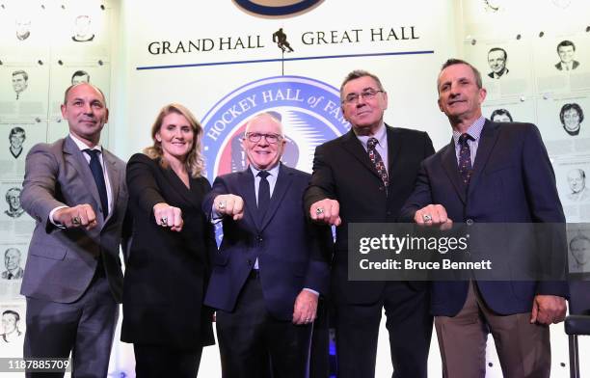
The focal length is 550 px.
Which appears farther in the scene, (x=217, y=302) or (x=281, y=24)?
(x=281, y=24)

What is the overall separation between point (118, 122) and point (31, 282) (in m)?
2.16

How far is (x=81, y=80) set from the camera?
4.66 metres

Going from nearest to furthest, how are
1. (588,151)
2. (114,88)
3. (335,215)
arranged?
1. (335,215)
2. (588,151)
3. (114,88)

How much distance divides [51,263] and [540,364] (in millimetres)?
2231

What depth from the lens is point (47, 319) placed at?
263 centimetres

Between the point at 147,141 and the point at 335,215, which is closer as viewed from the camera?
the point at 335,215

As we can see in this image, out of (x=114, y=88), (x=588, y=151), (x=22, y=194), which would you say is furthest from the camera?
(x=114, y=88)

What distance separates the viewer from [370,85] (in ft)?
8.81

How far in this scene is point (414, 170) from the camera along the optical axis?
255cm

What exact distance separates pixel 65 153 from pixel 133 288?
0.89 m

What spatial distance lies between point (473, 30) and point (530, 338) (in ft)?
9.56

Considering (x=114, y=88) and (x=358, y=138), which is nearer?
(x=358, y=138)

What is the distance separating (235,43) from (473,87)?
2.55 m

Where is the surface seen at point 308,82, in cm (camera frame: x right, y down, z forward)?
(10, -85, 438)

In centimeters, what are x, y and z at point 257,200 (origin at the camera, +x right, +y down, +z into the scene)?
(-17, 5, 256)

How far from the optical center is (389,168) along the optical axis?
2.55m

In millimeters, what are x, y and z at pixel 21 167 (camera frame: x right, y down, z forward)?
(-2283, -181, 4559)

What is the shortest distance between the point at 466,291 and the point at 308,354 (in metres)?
0.76

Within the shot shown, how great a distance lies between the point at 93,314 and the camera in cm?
272

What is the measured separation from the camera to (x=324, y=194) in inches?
95.4

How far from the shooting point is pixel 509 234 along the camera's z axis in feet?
7.04

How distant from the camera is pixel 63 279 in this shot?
2.66 meters
